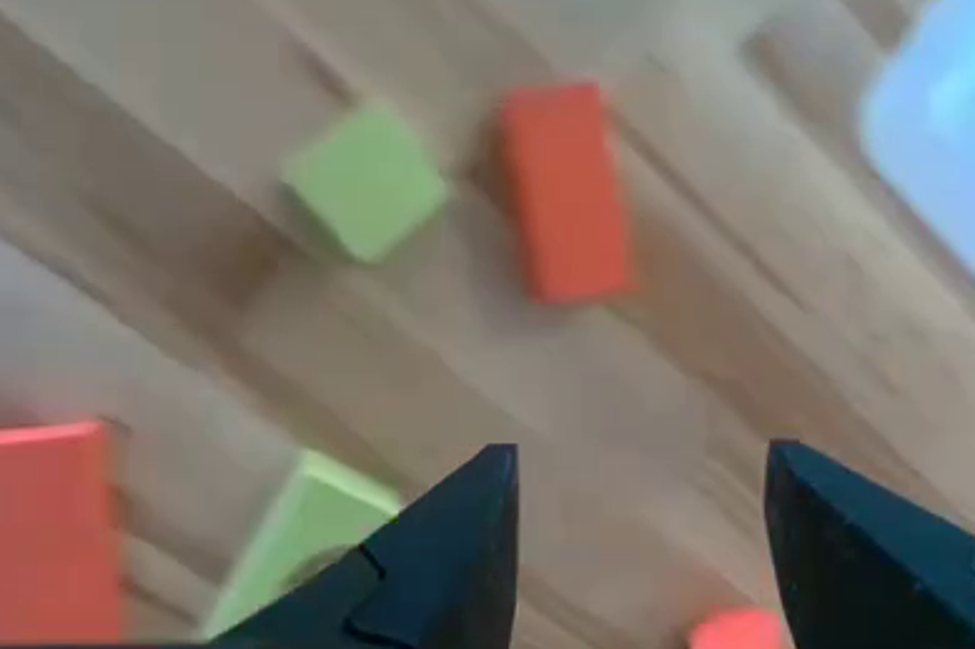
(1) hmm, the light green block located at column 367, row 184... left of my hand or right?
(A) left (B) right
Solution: A
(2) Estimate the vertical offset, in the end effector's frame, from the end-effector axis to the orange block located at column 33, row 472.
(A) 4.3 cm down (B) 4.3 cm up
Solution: A
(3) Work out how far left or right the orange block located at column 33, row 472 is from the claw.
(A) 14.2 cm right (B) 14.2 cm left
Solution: B
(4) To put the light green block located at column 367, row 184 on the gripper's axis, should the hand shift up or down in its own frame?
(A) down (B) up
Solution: B
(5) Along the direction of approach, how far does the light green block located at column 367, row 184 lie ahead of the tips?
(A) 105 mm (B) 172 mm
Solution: A
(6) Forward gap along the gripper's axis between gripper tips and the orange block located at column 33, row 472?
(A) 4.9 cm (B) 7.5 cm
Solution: B
